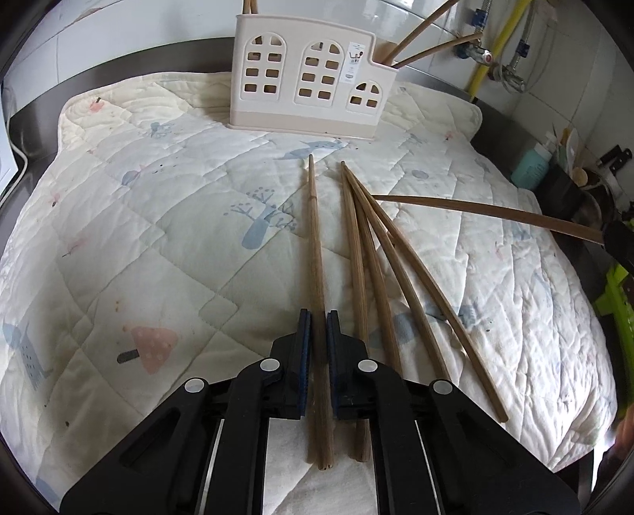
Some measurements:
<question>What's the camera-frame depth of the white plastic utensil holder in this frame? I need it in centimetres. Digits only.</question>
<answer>20.6</answer>
